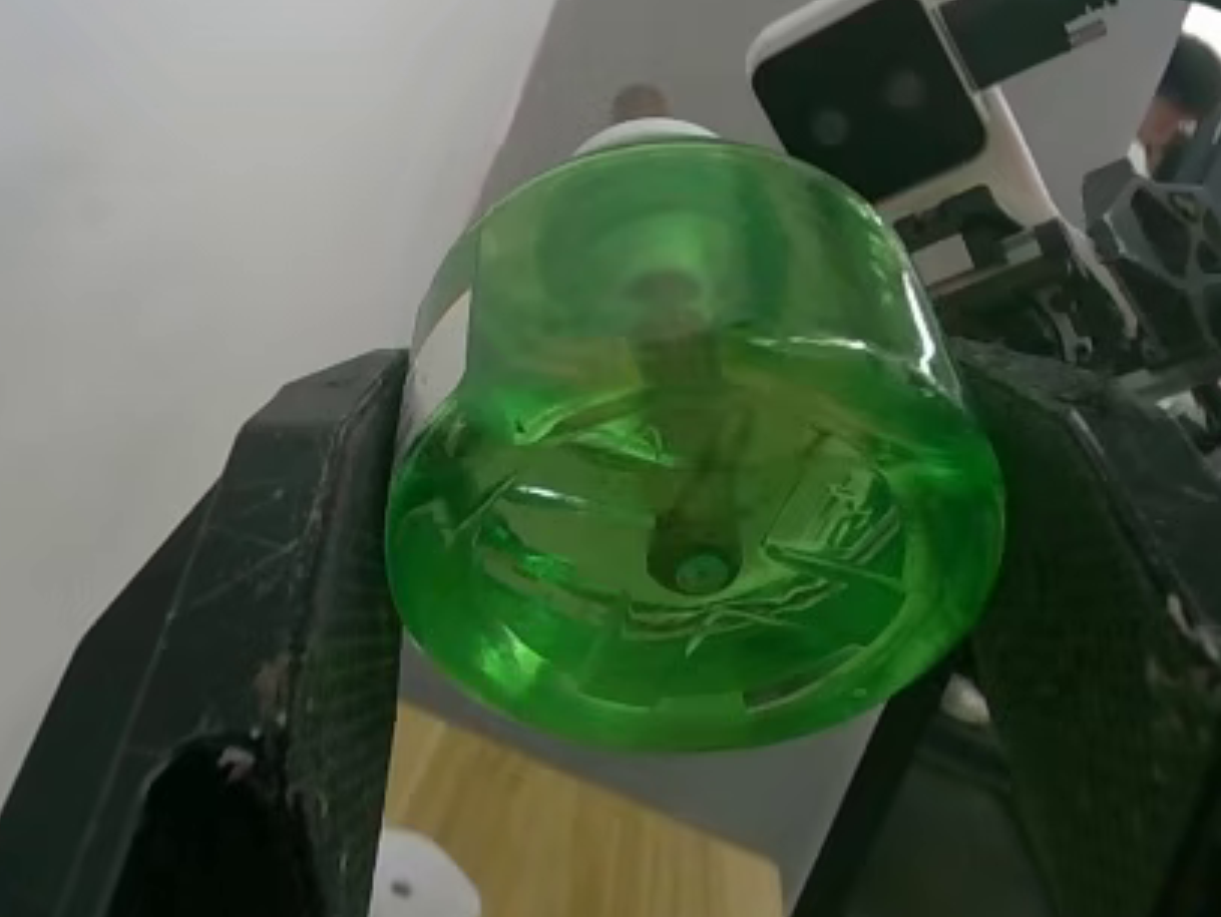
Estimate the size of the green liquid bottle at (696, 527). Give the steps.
Real span ≈ 4.8 cm
Edges: (696, 139), (696, 747)
Apparent span = 747 - 139 = 608 px
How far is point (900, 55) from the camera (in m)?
0.239
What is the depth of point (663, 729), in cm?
9.0
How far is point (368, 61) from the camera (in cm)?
46.7
